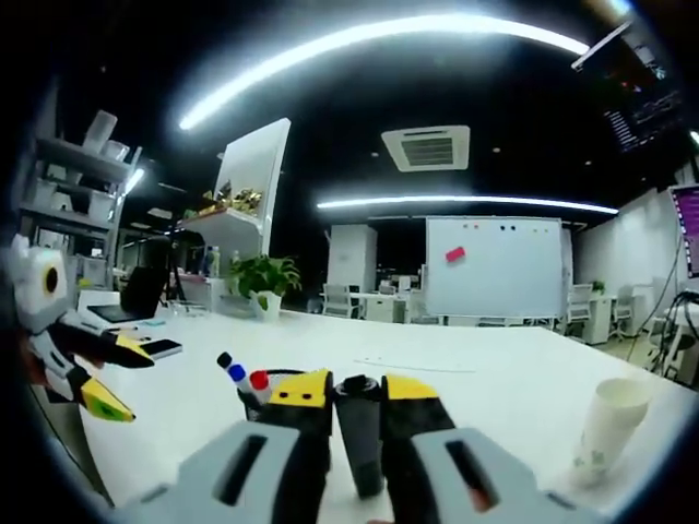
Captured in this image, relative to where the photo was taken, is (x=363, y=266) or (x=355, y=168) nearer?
(x=355, y=168)

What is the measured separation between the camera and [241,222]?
1178mm

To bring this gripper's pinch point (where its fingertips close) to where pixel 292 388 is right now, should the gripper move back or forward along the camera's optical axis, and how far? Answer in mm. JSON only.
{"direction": "back", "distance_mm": 46}

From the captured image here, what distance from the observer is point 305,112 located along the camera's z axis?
209.6 cm

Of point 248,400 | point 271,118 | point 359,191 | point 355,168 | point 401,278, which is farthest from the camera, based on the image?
point 401,278

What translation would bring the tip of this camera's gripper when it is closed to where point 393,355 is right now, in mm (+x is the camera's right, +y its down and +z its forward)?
(83, 201, 464)

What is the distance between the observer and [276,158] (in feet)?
4.491

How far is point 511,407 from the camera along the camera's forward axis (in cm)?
25.1

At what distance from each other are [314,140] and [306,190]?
5.035ft

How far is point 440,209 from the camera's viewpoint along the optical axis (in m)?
4.940

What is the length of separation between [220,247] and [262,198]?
49.1 cm

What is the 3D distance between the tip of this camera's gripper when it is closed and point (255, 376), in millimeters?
89

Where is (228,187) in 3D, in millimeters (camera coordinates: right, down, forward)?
(-726, -416, 1086)

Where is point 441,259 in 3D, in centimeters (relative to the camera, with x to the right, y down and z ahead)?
(47.9, -1.6, 128.5)

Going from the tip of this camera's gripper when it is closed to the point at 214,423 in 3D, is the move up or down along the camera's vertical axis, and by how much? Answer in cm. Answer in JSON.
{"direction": "down", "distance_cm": 15.3}

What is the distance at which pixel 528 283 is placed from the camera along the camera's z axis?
1.054m

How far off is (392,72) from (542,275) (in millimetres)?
1960

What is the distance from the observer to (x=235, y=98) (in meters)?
1.736

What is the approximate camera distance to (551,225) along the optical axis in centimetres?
101.3

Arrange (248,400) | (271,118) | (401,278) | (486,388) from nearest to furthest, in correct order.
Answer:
(248,400), (486,388), (271,118), (401,278)

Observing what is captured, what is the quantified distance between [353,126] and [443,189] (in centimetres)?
209.7

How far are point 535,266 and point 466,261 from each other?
1.432 feet

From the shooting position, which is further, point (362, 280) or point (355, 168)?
point (362, 280)

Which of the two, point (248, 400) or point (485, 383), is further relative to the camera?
point (485, 383)

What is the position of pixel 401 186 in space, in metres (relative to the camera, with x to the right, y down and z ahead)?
(0.716, -1.297, 3.755)

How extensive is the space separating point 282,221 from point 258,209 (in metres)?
3.880

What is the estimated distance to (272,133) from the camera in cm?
140.9
